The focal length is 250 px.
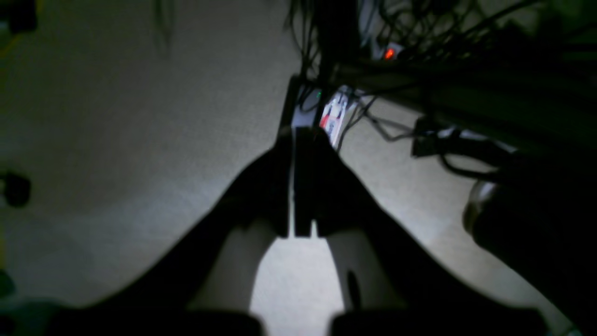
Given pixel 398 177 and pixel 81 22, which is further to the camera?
pixel 398 177

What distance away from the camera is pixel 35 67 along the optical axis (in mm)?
580

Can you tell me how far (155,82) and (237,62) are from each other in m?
0.21

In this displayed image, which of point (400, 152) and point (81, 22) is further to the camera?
point (400, 152)

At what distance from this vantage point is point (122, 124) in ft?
2.15

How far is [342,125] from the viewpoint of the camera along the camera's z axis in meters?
0.73

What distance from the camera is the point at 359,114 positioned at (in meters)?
0.72

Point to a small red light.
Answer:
(388, 53)

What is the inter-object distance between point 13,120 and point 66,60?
211 millimetres

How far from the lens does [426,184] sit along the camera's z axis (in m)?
0.87

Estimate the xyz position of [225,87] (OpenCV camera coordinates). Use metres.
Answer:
(-0.203, -0.218, 0.663)

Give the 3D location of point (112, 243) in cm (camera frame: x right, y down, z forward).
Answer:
(-59.4, 22.7, 78.1)

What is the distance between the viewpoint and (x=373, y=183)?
824 millimetres

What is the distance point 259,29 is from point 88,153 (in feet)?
1.83

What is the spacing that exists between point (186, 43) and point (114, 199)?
48.5 cm

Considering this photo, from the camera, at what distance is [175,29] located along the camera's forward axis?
596 mm

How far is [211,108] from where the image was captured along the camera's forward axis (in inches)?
26.67
